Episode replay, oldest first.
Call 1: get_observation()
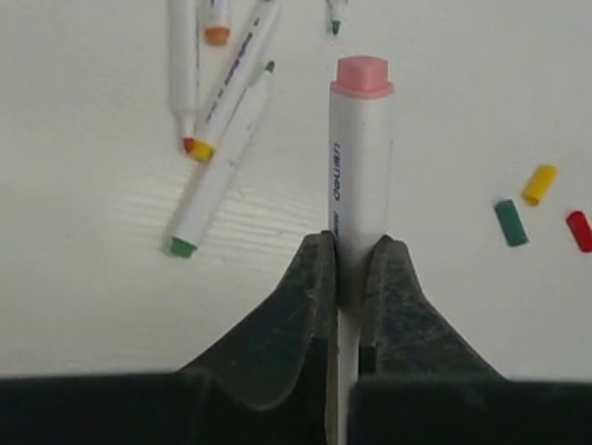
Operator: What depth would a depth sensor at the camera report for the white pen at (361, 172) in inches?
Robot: 4.9 in
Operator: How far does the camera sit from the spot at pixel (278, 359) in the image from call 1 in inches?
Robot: 3.3 in
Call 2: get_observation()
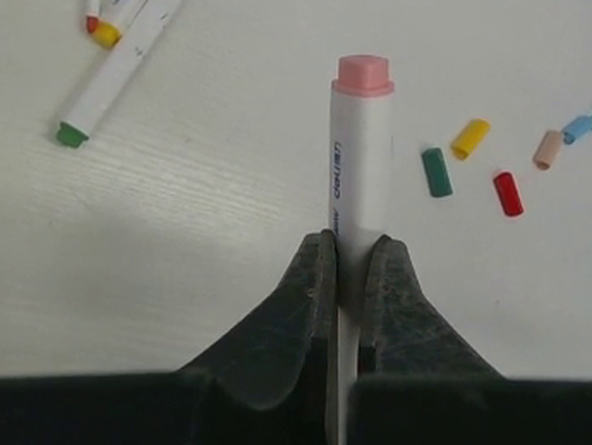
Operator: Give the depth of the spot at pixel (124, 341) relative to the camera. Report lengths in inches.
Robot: 12.7 in
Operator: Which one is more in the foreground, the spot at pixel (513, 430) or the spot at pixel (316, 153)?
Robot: the spot at pixel (513, 430)
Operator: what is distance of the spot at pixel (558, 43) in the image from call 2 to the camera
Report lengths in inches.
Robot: 19.0 in
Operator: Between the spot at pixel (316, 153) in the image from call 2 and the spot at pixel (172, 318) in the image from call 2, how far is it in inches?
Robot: 4.5 in
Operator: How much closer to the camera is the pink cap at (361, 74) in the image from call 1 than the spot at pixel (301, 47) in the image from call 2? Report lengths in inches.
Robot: 9.7 in
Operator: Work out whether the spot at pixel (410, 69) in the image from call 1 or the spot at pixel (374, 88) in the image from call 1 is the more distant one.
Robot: the spot at pixel (410, 69) in the image from call 1
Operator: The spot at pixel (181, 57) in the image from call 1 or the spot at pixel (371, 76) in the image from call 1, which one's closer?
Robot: the spot at pixel (371, 76) in the image from call 1
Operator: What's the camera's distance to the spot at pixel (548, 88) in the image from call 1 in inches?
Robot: 17.9 in
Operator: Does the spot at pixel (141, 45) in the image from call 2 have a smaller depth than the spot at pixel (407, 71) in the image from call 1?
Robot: yes
